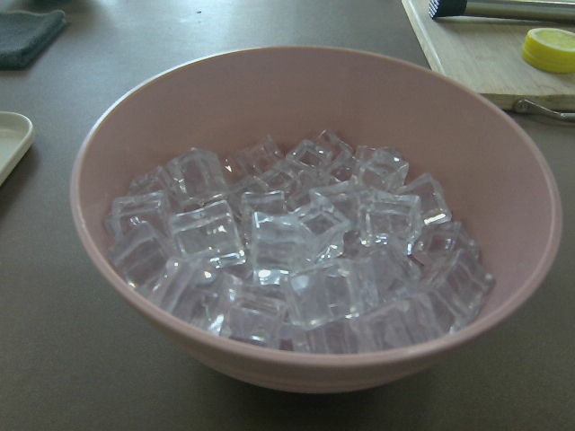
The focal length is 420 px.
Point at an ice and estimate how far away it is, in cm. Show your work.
Pixel: (204, 233)
Edge pixels: (178, 248), (237, 229)
Apparent size = √((237 - 178)² + (248 - 229)²) = 62 px
Real size ≈ 2.8 cm
Depth = focal length × real size / apparent size = 420 × 2.8 / 62 = 19.0 cm
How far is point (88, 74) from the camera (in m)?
0.419
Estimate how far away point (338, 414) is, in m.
0.199
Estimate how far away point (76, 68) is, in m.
0.427
